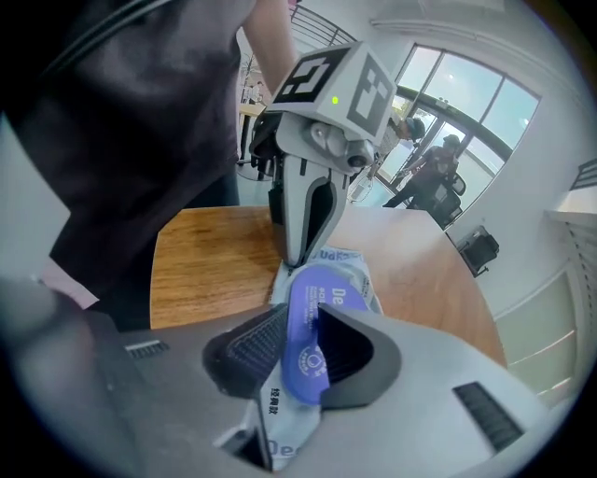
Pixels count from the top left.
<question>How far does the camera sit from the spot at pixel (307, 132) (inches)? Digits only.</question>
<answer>3.8</answer>
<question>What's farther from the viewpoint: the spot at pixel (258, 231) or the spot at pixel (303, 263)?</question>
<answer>spot at pixel (258, 231)</answer>
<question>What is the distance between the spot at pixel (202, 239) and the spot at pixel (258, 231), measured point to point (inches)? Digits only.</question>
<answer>2.8</answer>
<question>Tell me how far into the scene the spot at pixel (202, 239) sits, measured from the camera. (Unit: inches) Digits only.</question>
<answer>5.8</answer>
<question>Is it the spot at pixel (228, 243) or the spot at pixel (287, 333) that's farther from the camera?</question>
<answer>spot at pixel (228, 243)</answer>
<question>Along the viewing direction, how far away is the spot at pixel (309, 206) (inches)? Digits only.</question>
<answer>5.3</answer>
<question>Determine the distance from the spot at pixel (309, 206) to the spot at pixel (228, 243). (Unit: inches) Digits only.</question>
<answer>4.0</answer>
